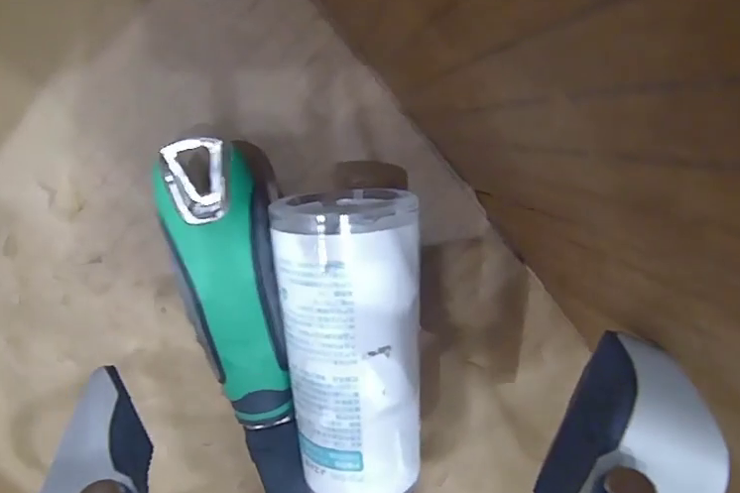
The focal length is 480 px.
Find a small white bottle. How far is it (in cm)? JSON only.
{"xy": [344, 252], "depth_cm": 11.7}
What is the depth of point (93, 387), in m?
0.104
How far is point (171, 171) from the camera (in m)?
0.121
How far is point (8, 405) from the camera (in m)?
0.165
